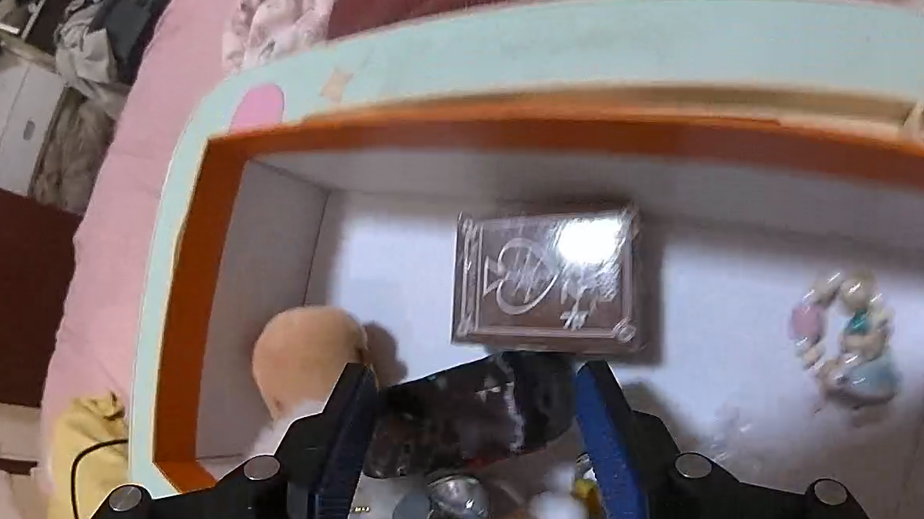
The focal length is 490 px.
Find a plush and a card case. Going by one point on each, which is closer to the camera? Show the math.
Plush: at (310, 352), depth ≈ 16.8 cm
Card case: at (545, 278), depth ≈ 14.1 cm
Compare the depths: 14.1 < 16.8
Closer: card case
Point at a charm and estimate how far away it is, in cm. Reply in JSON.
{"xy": [848, 345], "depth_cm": 11.1}
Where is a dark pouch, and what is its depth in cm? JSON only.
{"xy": [467, 415], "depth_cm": 12.6}
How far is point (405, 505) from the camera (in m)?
0.122
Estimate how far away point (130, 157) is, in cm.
73.9
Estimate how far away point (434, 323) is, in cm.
18.0
